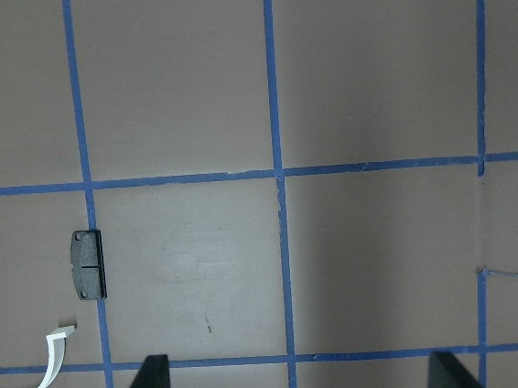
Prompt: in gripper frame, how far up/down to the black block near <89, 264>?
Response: down by 5.1 cm

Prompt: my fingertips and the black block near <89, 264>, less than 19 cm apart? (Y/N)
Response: N

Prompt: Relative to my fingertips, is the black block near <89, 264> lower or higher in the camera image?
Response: higher

